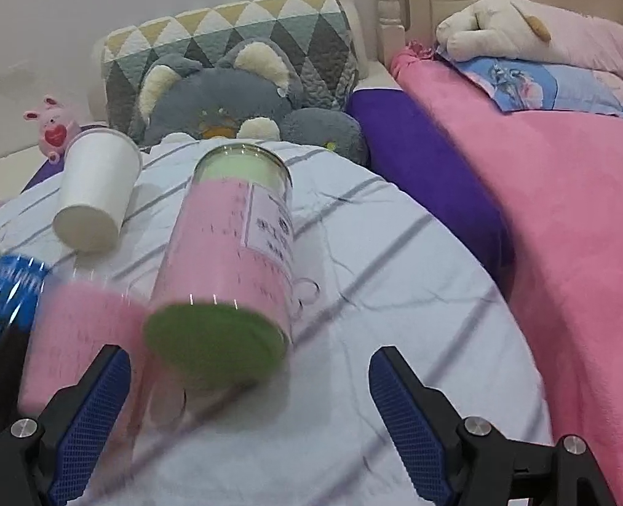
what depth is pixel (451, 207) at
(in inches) Roughly 19.6 in.
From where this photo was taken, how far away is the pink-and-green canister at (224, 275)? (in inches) Roughly 5.8 in.
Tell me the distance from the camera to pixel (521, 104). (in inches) Roughly 27.8 in.
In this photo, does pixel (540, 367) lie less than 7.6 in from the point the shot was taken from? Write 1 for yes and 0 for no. 0
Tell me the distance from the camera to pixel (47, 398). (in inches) Roughly 4.7 in.
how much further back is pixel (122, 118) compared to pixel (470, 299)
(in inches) Roughly 25.9 in.
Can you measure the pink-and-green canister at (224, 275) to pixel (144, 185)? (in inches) Roughly 8.6 in.
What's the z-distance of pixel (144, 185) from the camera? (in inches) Roughly 12.5 in.
